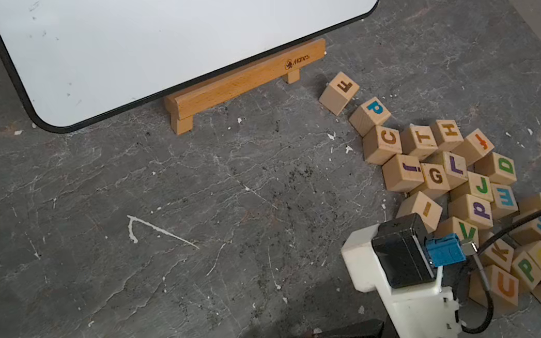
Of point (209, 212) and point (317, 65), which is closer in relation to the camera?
point (209, 212)

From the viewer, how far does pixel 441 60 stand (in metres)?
0.56

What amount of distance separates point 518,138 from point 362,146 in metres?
0.27

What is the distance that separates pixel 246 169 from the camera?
0.36 metres

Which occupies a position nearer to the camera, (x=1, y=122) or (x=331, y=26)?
(x=1, y=122)

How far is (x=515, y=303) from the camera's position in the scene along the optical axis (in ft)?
1.19

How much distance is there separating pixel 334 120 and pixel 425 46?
0.780 ft

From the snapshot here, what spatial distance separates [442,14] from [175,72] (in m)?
0.52

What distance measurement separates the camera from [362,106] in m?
0.42

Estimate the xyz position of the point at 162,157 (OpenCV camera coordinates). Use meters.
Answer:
(-0.109, -0.010, 0.337)

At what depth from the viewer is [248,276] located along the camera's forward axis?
1.030ft

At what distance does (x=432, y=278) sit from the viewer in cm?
20.5

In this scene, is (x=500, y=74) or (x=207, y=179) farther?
(x=500, y=74)

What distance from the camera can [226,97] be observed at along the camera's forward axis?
33.4cm

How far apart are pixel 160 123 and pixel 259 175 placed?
0.377 ft

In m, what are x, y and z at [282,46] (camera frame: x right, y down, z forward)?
(0.011, -0.124, 0.383)

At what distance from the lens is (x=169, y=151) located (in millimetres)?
343

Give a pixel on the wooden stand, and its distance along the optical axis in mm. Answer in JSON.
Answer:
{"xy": [238, 86], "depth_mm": 339}
